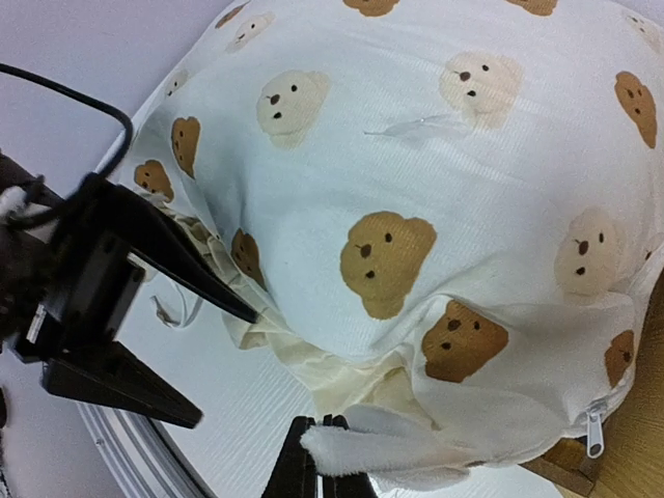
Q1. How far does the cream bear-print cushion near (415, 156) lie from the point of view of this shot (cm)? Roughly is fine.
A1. 13

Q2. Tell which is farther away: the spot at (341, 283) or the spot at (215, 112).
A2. spot at (215, 112)

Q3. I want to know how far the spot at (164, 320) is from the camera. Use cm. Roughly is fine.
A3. 40

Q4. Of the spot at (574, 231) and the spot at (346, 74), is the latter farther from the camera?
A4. yes

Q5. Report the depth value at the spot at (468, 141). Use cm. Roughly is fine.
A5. 12

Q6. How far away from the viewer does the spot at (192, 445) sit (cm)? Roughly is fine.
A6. 33

